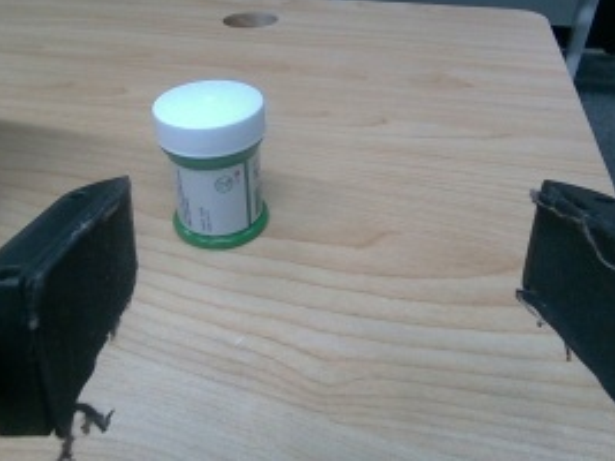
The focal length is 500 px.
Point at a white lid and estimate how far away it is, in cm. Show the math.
Location: (208, 111)
Edge pixels: (155, 119), (263, 119)
Size in the image = 263 - 155 = 108 px
Actual size ≈ 3.8 cm
Depth = focal length * actual size / size in the image = 500 * 3.8 / 108 = 17.6 cm
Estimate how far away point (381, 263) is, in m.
0.191
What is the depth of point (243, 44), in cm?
39.6
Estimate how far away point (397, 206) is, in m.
0.220
